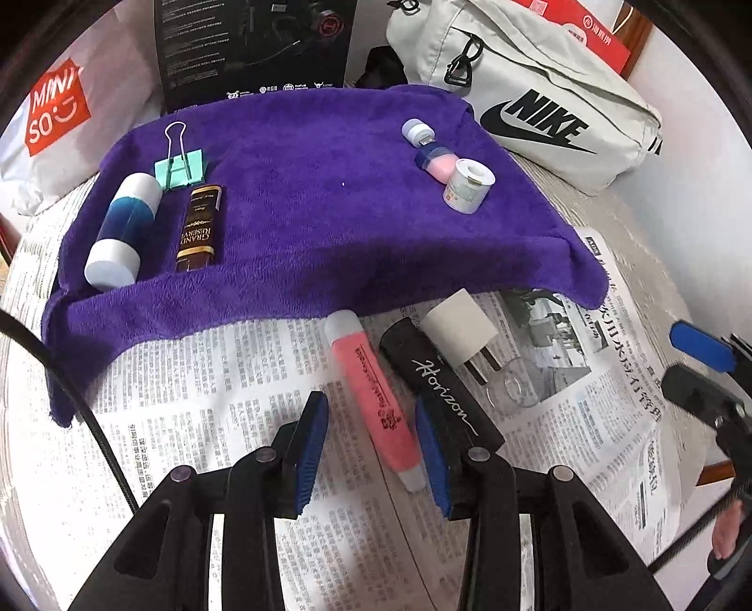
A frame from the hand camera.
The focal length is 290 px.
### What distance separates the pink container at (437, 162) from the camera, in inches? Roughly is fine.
7in

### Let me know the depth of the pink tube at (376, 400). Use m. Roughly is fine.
0.12m

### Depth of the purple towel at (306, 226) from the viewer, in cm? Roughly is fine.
16cm

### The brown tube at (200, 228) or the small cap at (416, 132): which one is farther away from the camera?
the small cap

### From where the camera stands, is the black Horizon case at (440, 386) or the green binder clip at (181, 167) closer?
the black Horizon case

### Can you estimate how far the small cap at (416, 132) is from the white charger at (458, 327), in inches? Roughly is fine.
7in

